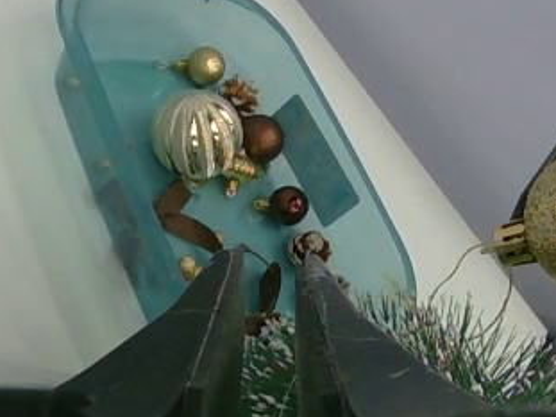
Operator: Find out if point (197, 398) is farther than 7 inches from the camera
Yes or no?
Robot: No
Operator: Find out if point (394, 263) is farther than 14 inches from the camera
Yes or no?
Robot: Yes
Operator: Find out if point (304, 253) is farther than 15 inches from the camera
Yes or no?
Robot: Yes
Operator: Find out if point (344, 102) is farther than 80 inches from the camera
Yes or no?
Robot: No
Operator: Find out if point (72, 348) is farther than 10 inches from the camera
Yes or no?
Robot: Yes
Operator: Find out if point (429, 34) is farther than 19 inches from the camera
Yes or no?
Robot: Yes
